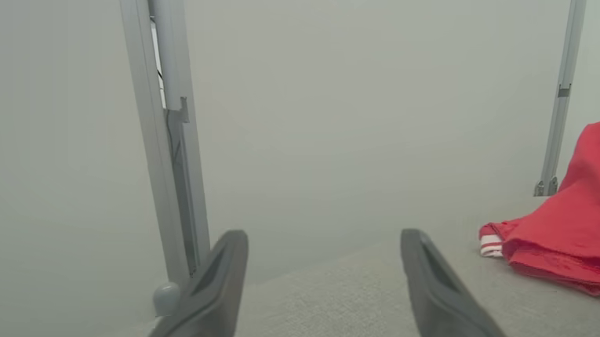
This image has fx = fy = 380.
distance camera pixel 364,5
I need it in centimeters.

Around 67.4 cm.

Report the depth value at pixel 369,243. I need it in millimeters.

That's 773 mm.

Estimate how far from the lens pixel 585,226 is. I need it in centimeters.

The depth is 29.9 cm.

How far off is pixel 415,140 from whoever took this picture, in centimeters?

I'd estimate 78.3 cm.

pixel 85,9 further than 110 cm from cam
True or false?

False.

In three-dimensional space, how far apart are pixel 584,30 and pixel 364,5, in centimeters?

That's roughly 70.6 cm.

